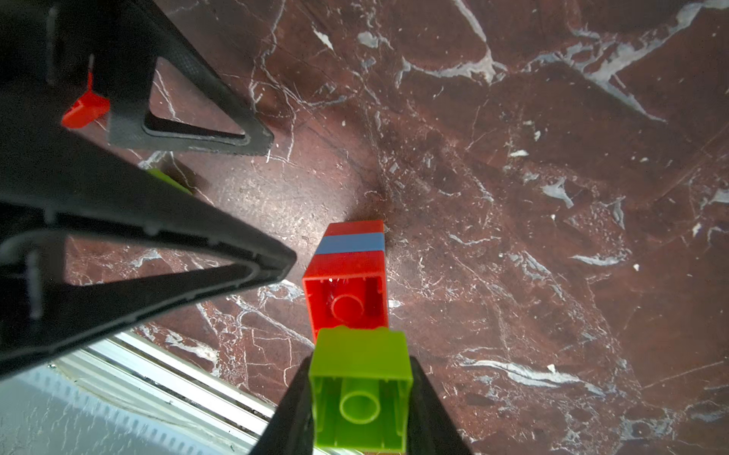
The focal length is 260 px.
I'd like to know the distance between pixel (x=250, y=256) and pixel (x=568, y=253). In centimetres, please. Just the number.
21.9
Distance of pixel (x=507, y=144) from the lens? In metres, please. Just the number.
0.169
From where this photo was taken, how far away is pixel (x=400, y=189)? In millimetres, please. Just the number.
184
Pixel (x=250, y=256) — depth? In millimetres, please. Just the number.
83
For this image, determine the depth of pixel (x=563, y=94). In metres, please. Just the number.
0.158
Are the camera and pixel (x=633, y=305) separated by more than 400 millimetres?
nope
